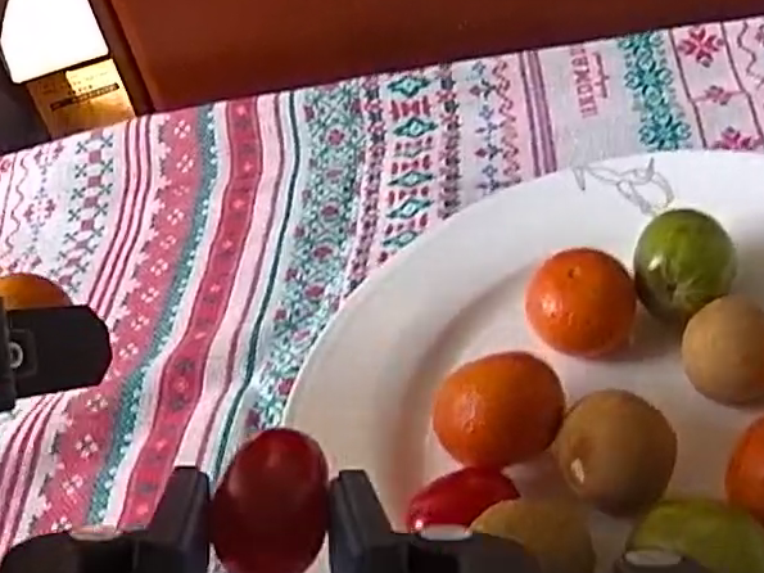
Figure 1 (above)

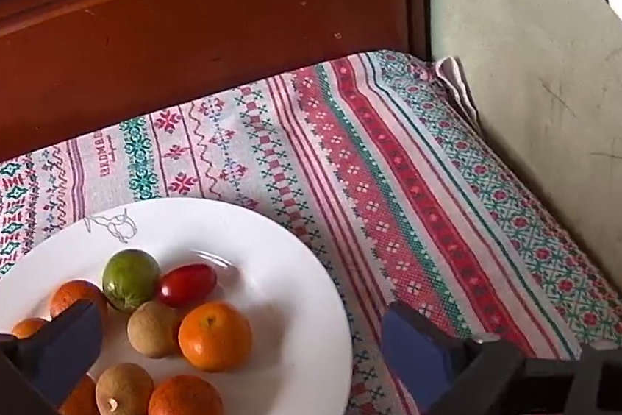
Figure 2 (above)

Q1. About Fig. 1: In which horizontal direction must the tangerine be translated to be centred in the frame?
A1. Left

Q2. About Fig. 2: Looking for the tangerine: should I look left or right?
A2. Left

